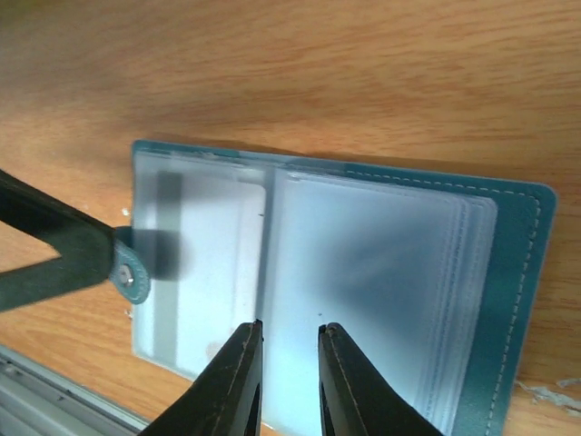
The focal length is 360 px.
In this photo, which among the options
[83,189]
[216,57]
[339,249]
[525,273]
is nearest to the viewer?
[525,273]

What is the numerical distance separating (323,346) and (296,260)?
43 mm

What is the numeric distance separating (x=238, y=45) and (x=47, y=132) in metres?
0.141

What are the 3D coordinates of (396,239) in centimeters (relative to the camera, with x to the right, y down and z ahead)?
(3.2, 0.7, 10.5)

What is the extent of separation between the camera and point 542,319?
9.9 centimetres

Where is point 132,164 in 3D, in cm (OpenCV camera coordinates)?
(-7.6, -2.5, 17.4)

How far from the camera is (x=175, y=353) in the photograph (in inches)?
6.13

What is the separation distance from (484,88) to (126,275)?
14.4 cm

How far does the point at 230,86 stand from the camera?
141 millimetres

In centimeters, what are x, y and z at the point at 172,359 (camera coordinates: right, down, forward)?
(-5.1, 6.3, 15.7)

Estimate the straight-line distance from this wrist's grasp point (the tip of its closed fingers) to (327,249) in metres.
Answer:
0.033

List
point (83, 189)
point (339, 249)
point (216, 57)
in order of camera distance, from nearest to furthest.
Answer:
point (339, 249)
point (216, 57)
point (83, 189)

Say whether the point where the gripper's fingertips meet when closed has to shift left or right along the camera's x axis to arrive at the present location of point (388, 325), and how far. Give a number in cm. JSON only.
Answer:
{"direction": "right", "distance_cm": 3.0}

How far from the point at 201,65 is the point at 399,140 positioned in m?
0.087

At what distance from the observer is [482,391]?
10.1 centimetres

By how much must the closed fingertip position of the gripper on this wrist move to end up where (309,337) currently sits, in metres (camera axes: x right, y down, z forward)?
(0.007, 0.008, 0.027)

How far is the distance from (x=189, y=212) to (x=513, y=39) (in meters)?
0.120

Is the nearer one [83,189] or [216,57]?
[216,57]

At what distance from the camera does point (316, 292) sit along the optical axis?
0.393 feet

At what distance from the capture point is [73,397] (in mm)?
257

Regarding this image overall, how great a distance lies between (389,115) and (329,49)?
31mm

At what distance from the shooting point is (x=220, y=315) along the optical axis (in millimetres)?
142

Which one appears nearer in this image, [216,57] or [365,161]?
[365,161]

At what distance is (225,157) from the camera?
137 mm

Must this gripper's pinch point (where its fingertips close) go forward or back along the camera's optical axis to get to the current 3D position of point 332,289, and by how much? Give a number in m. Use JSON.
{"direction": "forward", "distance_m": 0.021}

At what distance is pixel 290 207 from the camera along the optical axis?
121mm

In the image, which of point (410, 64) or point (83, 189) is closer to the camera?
point (410, 64)
